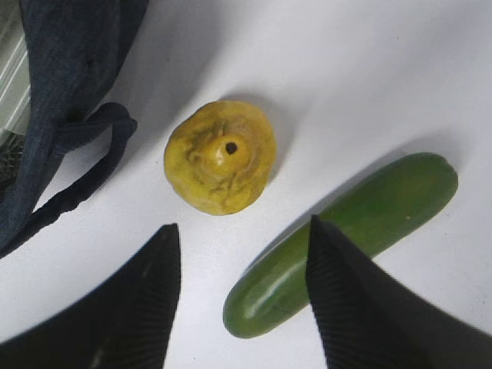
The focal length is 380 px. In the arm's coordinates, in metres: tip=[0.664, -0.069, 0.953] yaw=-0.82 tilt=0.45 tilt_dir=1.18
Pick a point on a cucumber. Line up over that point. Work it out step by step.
Cucumber: at (274, 299)
Going straight down, the gripper lands at: (282, 200)
Error right in the picture ~ -0.003 m
Error up in the picture ~ -0.060 m
Picture right, in the arm's axes = (cos(yaw), sin(yaw)) = (cos(-0.82), sin(-0.82)) = (0.682, -0.731)
Picture up, in the arm's axes = (-sin(yaw), cos(yaw)) = (0.731, 0.682)
Move = error right * picture right + error up * picture up = -0.003 * (0.682, -0.731) + (-0.060) * (0.731, 0.682) = (-0.046, -0.039) m
Target = tip + move = (0.664, -0.069) + (-0.046, -0.039) = (0.618, -0.108) m
Length of the move = sqrt((-0.046)**2 + (-0.039)**2) = 0.060 m
Lined up before the move (within 0.02 m)? 0.060 >= 0.02, so no
